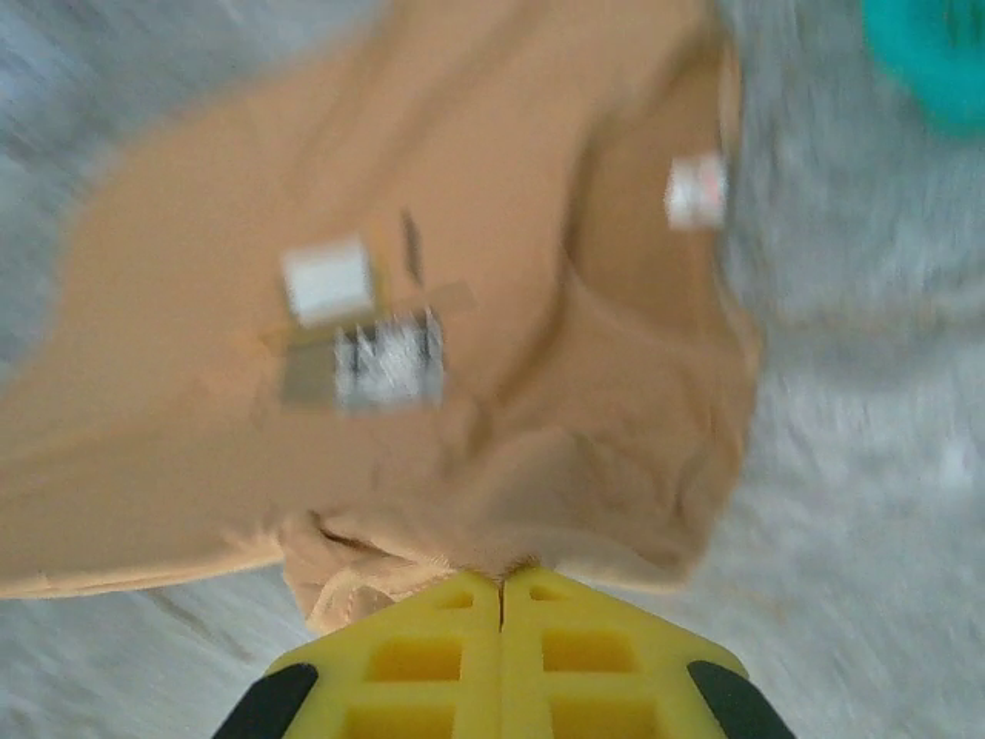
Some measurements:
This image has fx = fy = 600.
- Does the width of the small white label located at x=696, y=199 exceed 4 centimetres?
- No
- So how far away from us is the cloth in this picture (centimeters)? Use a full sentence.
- The depth of the cloth is 36.5 centimetres.
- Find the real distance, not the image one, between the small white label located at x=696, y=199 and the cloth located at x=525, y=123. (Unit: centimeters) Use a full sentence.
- The small white label located at x=696, y=199 and the cloth located at x=525, y=123 are 11.7 centimetres apart.
